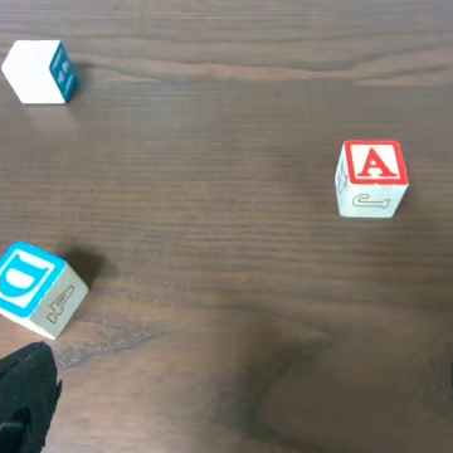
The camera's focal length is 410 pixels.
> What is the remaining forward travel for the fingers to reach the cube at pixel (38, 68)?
19.7cm more.
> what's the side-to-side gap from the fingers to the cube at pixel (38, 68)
13.2cm left, roughly.
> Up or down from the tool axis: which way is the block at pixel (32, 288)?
Go down.
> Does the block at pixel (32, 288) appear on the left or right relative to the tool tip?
Left for the block at pixel (32, 288).
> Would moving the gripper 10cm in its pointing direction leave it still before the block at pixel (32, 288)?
No
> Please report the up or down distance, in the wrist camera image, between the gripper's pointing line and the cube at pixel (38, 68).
I'd say 5.5cm up.
